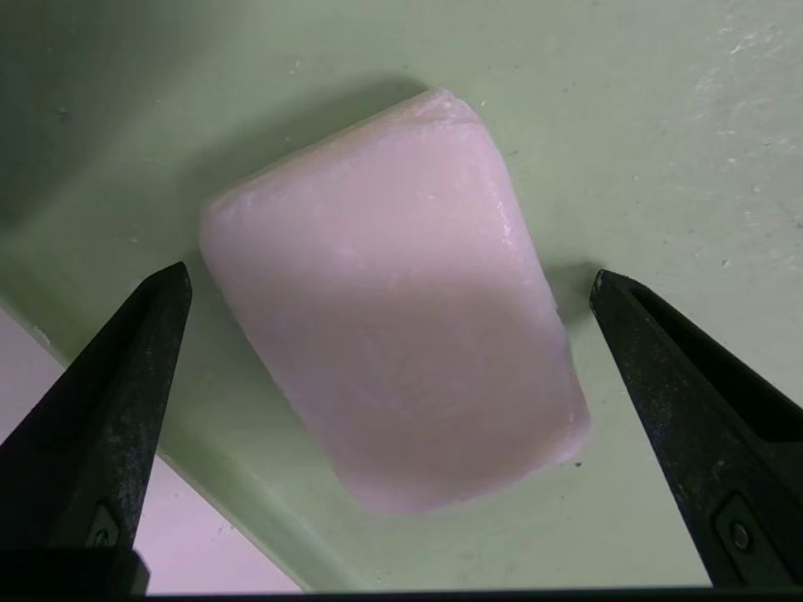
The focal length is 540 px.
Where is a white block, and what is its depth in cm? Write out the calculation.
Pixel: (395, 308)
Edge pixels: (275, 380), (537, 255)
Apparent size = √((537 − 275)² + (380 − 255)²) = 290 px
True size ≈ 5.8 cm
Depth = focal length × true size ÷ apparent size = 540 × 5.8 ÷ 290 = 10.8 cm
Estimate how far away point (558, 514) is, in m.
0.158
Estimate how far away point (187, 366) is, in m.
0.143
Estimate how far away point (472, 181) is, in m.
0.091
